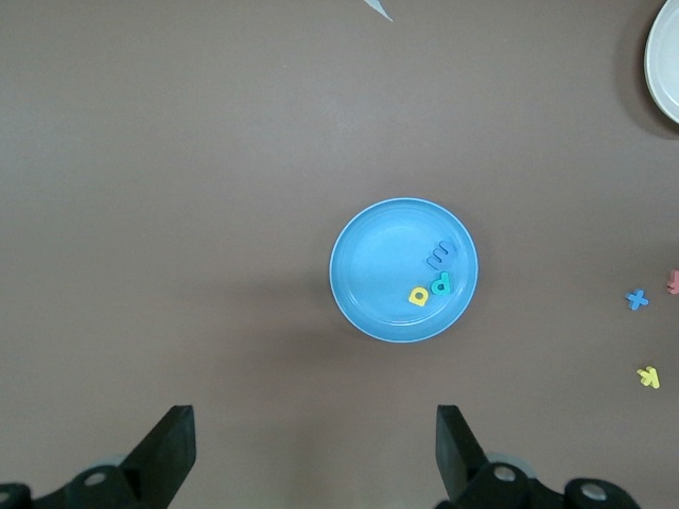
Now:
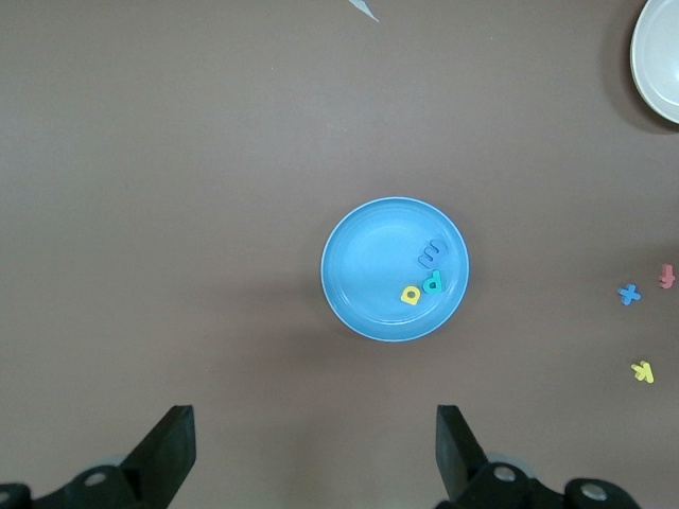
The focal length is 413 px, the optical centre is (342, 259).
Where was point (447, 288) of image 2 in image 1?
[455, 290]
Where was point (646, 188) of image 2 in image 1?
[657, 193]
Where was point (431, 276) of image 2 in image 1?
[439, 277]
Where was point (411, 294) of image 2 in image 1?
[419, 295]
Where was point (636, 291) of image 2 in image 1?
[644, 296]
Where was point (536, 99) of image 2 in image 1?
[548, 102]
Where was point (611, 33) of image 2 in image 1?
[626, 37]
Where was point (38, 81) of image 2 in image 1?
[48, 74]
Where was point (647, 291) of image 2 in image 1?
[655, 296]
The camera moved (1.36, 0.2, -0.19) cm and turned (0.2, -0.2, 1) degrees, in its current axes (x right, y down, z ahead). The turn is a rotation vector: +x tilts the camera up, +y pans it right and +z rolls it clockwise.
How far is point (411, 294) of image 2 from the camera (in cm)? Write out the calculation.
Match in image 1: (419, 295)
Lens distortion: small
Without the rotation = (419, 295) rotated by (-0.2, 0.2, -1) degrees = (421, 295)
Shift in x = 421 - 411 = 10 px
Pixels from centre = 421 - 342 = 79 px
Depth = (focal length · move right - pixels from centre · move ahead) / shift = (413 · 1.36 - 79 · (-0.19)) / 10 = (561.68 - (-15.01)) / 10 = 576.69 / 10 = 57.7 cm
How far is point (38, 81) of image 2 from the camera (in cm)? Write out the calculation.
Match in image 1: (48, 74)
Lens distortion: small
Without the rotation = (48, 74) rotated by (-0.2, 0.2, -1) degrees = (47, 81)
Shift in x = 47 - 38 = 9 px, too small to triangulate
Depth ≈ 53.2 cm
